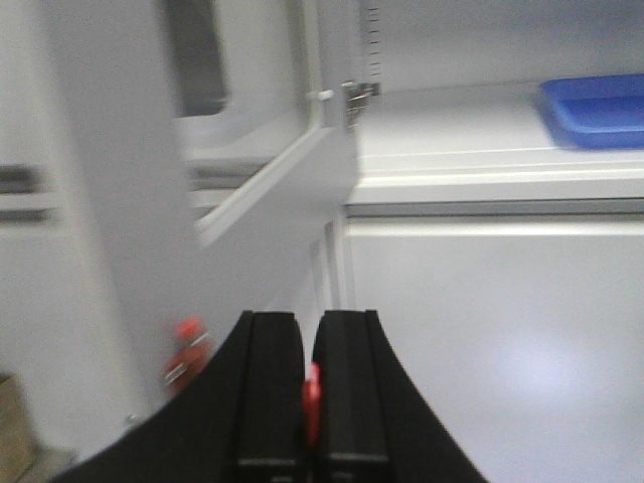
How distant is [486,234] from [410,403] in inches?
22.26

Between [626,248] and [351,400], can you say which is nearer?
[351,400]

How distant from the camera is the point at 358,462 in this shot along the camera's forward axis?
7.0 centimetres

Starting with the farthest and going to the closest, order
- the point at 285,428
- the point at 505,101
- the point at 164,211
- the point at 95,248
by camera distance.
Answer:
the point at 505,101, the point at 164,211, the point at 95,248, the point at 285,428

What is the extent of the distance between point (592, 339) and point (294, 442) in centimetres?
67.0

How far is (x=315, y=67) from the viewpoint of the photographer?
1.638 ft

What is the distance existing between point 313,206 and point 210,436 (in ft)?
1.378

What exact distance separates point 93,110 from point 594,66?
95.5cm

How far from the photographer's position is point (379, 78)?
1001mm

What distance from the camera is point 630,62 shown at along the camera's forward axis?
2.957ft

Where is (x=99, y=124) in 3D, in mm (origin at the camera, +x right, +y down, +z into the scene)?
(-94, -42, 224)

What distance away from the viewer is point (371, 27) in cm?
96.1

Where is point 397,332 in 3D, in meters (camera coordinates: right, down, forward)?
(0.122, 0.158, 0.692)

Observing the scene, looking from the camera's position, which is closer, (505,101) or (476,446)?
(476,446)

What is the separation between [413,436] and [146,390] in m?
0.221

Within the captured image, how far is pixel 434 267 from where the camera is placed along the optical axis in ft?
2.087

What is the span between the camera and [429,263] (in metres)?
0.636

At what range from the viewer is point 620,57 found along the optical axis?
0.901 metres

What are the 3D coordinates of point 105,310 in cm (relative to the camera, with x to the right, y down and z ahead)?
(-9.7, 4.3, 23.5)

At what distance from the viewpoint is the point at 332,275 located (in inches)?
26.61

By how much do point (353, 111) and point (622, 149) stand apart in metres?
0.334

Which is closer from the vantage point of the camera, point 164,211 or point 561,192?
point 164,211

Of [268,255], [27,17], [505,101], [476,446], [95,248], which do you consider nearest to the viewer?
[27,17]
